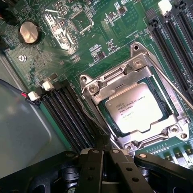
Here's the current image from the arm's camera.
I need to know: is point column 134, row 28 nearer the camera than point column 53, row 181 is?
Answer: no
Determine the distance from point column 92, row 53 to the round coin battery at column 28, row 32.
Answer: approx 6.7 centimetres
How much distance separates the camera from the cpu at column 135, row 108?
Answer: About 14.9 centimetres.
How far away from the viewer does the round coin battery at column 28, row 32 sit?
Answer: About 15.2 centimetres from the camera.
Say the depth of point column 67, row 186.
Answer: Depth: 9.9 centimetres.
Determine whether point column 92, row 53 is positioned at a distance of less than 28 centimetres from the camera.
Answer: yes
